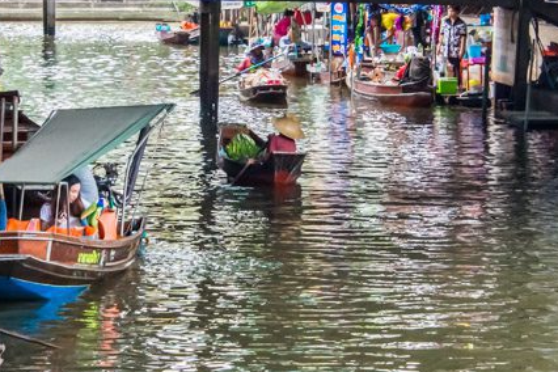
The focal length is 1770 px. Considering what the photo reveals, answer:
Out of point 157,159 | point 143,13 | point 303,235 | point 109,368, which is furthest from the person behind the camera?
point 143,13

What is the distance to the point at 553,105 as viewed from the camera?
111 feet

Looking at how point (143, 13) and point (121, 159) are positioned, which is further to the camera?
point (143, 13)

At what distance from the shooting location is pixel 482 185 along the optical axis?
25.6 metres

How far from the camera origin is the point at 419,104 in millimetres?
36621

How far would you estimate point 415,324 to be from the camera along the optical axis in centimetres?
1676

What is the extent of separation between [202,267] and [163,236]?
1.96 metres

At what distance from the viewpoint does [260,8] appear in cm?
4777

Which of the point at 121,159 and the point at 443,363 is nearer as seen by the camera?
the point at 443,363

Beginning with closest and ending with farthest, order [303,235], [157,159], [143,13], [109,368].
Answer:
1. [109,368]
2. [303,235]
3. [157,159]
4. [143,13]

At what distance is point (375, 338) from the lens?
16.2 meters

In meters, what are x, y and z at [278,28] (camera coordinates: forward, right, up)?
(46.07, -0.02, 4.11)

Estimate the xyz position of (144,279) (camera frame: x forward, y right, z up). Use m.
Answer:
(18.79, -1.41, -0.98)

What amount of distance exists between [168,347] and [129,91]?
22.8 meters

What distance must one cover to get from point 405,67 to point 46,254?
21471 millimetres

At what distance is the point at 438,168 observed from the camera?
1081 inches

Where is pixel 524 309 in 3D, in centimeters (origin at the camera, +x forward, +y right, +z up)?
(1737, 240, -121)

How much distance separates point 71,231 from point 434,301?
380 centimetres

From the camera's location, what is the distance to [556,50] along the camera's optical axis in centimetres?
3447

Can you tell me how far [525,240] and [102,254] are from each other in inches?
221

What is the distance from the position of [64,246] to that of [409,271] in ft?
12.7

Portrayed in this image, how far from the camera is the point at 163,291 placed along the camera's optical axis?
59.6ft

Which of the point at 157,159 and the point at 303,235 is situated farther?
the point at 157,159
